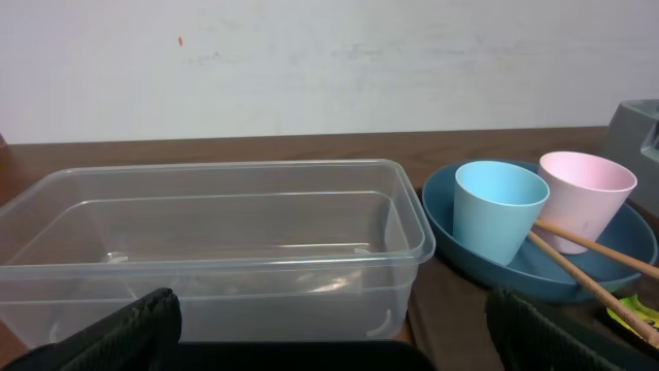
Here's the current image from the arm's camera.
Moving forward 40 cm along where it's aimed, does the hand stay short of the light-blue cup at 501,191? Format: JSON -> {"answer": false}
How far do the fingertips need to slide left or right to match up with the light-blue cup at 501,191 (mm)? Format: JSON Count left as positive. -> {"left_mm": -165}
